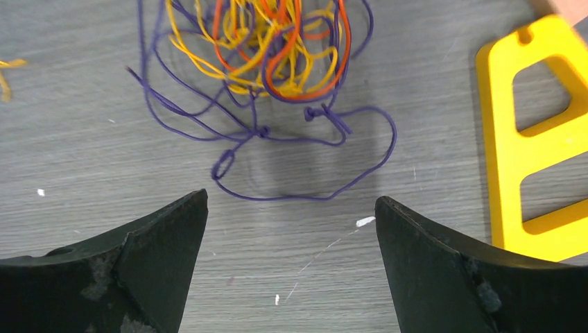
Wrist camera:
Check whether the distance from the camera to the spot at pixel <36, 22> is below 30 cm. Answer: Yes.
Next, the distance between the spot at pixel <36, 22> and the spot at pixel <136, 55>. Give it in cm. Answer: 6.8 cm.
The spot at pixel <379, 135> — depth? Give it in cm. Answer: 17.7 cm.
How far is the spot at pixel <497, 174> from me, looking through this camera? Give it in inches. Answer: 6.3 in.
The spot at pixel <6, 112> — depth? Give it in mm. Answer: 204 mm.
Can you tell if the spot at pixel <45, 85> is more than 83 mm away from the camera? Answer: Yes.
